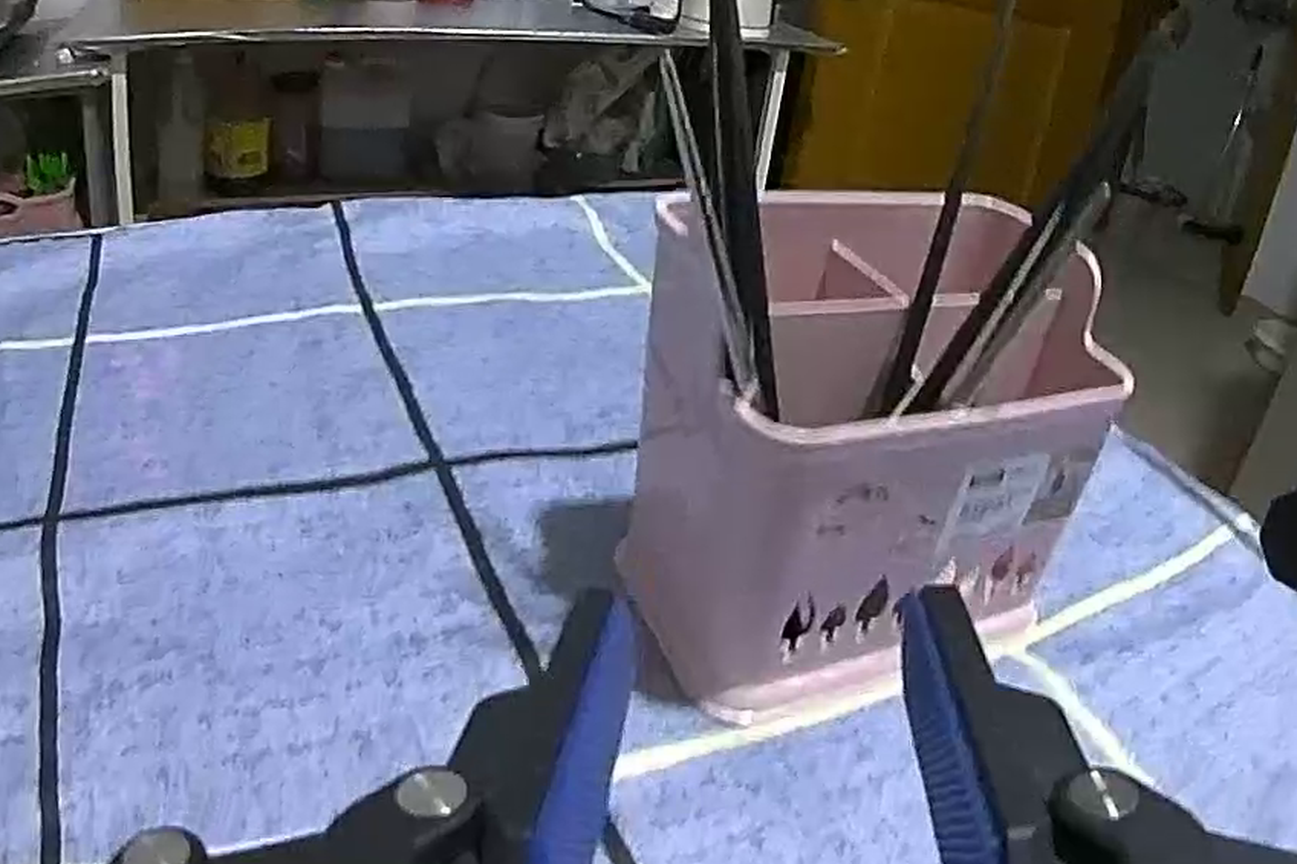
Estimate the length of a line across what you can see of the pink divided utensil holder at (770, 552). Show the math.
True size ≈ 17.7 cm
Edge pixels: (849, 693), (906, 195)
Size in the image = √((906 − 849)² + (693 − 195)²) = 501 px
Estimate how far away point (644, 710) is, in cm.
28.4
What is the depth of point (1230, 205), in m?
3.645
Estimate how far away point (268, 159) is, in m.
1.393
